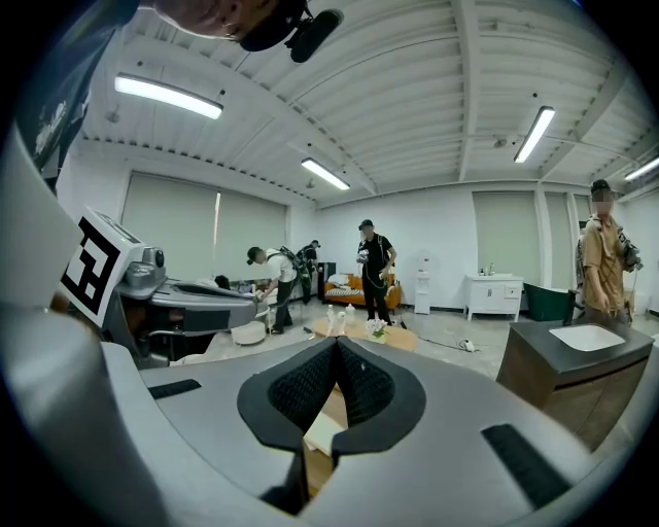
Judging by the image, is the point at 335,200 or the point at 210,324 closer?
the point at 210,324

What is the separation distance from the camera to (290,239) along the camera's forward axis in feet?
12.82

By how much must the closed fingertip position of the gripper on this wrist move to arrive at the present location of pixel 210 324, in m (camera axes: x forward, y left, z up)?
(0.001, 0.102, 0.000)

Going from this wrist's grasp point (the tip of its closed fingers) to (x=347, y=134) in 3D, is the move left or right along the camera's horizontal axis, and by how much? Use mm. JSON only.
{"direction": "right", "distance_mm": 151}

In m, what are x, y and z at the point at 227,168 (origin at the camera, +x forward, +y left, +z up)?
(2.407, 2.165, 1.871)

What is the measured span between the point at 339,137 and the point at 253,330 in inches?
114.62

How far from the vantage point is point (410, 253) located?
10.549 ft

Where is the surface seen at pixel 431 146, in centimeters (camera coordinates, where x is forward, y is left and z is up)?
(186.2, -147.1, 181.5)

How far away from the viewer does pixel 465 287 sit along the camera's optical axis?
100.19 inches

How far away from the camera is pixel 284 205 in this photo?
387.3 cm

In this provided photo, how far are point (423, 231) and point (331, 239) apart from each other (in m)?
2.40

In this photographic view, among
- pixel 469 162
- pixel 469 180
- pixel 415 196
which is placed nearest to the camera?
pixel 469 162

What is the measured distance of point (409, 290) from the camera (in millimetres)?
3236

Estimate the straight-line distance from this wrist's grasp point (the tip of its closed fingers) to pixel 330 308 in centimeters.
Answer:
135.3

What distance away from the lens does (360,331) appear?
51.12 inches

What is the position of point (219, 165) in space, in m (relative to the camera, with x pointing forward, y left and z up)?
(2.265, 2.239, 1.875)

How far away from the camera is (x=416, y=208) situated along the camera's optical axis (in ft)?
10.19

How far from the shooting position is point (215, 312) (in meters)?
0.11

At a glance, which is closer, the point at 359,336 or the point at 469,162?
the point at 359,336

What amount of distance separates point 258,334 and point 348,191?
369.8 cm

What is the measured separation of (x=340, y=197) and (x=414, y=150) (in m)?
2.29

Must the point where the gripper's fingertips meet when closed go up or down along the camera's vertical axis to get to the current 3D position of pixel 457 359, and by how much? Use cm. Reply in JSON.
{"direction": "down", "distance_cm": 101.5}

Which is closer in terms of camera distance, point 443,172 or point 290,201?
point 443,172

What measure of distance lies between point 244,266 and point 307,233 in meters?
1.93

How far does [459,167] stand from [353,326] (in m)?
3.22

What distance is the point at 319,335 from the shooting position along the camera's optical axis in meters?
1.32

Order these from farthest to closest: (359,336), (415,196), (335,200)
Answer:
(335,200), (415,196), (359,336)
